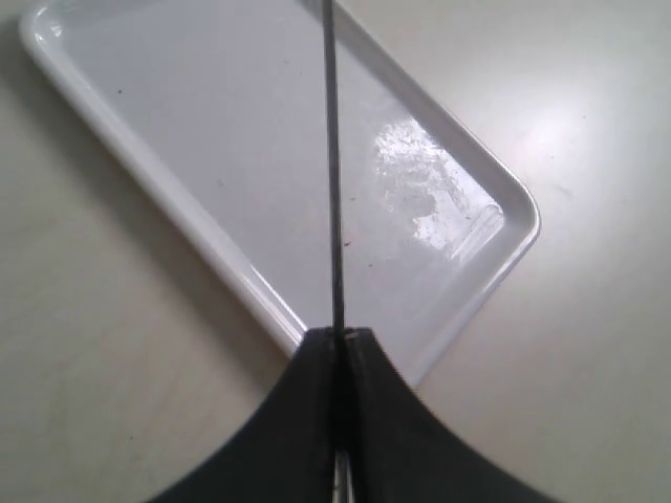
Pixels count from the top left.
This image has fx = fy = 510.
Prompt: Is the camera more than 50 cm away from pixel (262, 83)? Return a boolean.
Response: false

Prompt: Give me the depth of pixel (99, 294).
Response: ~20.1 cm

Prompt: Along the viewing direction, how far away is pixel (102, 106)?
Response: ~24.1 cm

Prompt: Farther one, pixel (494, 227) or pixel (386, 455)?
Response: pixel (494, 227)

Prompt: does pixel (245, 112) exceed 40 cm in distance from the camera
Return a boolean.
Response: false

